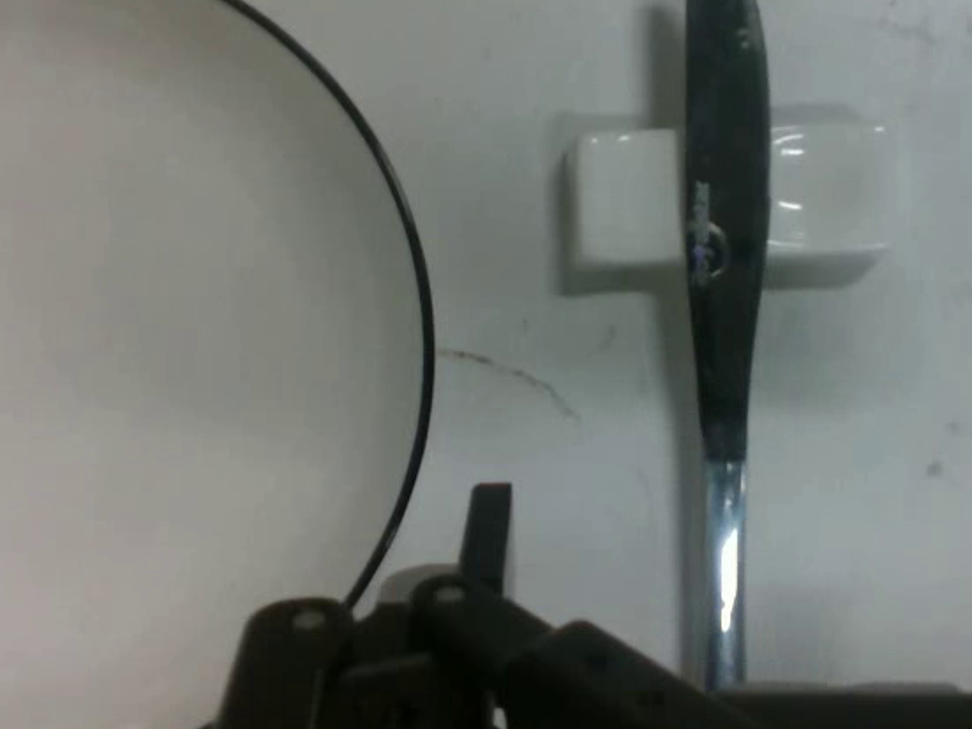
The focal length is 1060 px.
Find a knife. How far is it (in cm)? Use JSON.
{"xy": [727, 66], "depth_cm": 22.8}
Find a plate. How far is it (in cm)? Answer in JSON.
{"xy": [217, 341], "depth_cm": 24.9}
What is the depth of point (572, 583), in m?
0.247
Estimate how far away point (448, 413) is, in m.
0.250
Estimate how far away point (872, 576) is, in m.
0.247
